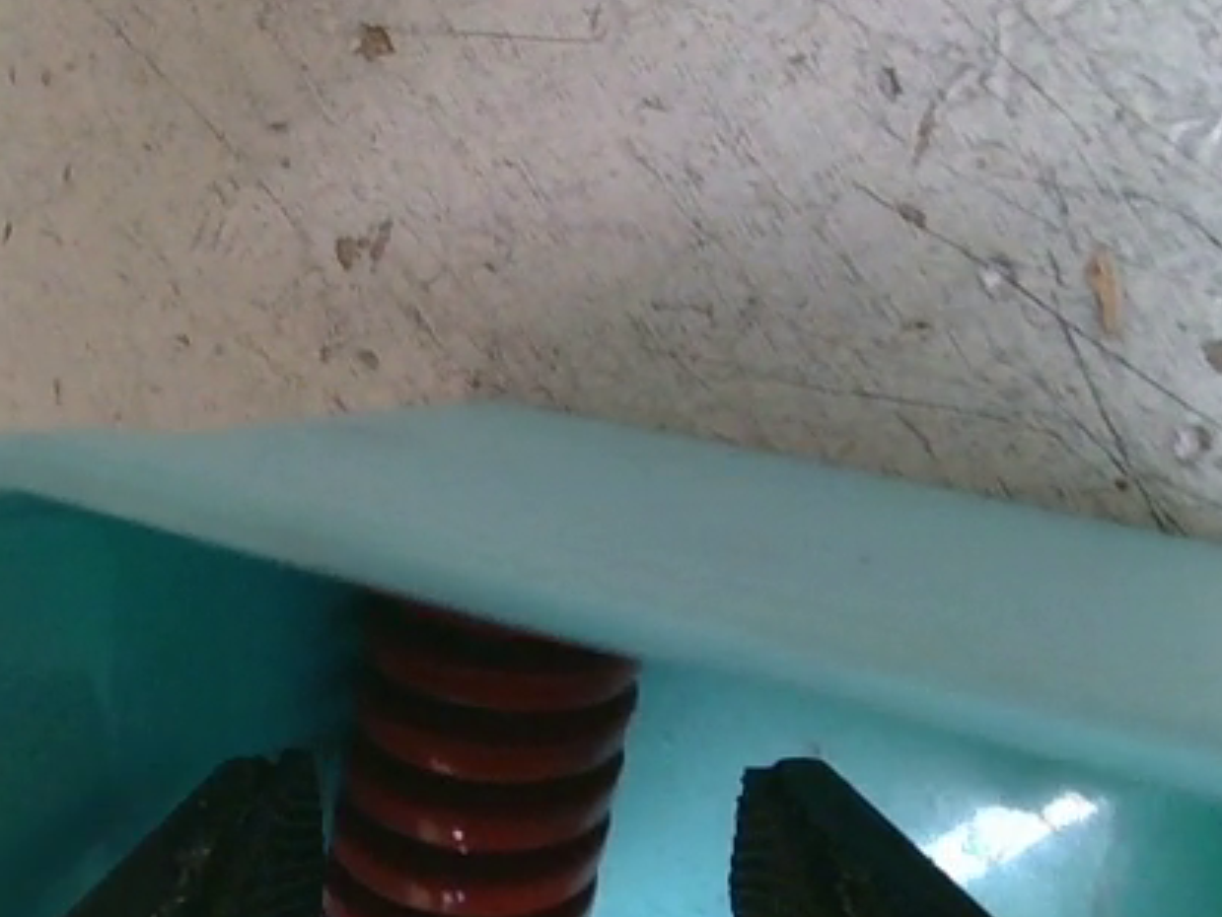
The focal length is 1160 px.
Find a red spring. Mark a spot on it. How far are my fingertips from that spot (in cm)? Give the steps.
Where the fingertips would meet: pixel (539, 825), depth: about 9.5 cm
Red spring: pixel (489, 746), depth: about 10.0 cm
Forward = object depth - fingertip depth = 10.0 - 9.5 = 0.5 cm
Right of the fingertips: about -0.4 cm
Down from the fingertips: about -0.5 cm
Distance = sqrt(forward^2 + right^2 + down^2) = sqrt(0.5^2 + (-0.4)^2 + (-0.5)^2) = 0.8 cm
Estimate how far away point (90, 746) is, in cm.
8.6
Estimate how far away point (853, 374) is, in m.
0.121
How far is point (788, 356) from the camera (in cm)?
12.3
